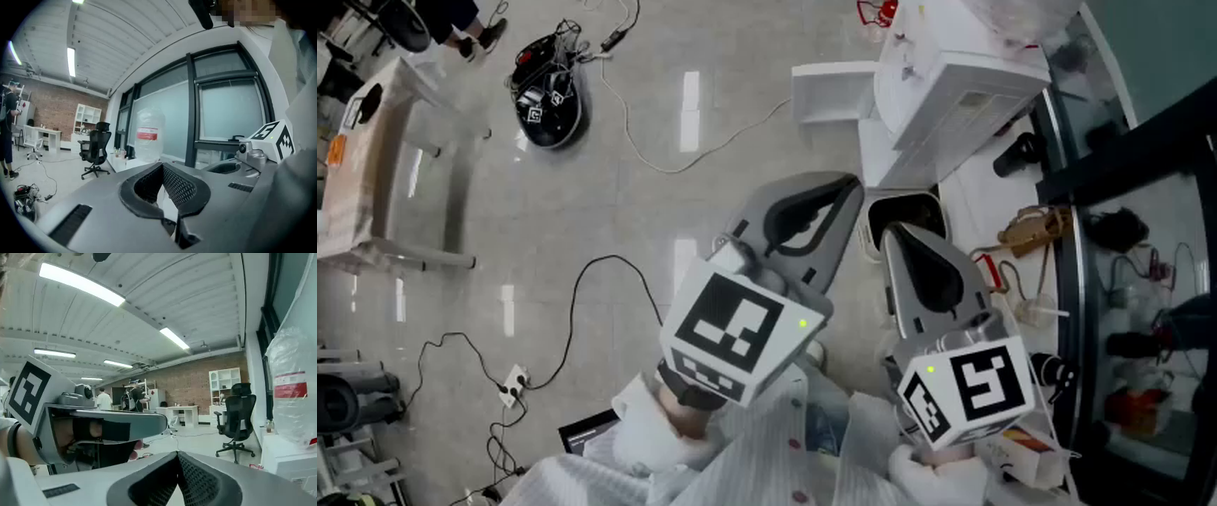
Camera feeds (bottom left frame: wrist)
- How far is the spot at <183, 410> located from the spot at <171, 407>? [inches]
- 19.6 in
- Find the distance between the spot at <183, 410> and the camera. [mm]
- 4046 mm
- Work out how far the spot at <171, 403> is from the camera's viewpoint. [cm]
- 465.9 cm
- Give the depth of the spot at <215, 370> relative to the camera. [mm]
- 3531 mm
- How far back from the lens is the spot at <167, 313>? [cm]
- 234.1 cm
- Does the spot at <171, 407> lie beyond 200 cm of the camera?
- Yes
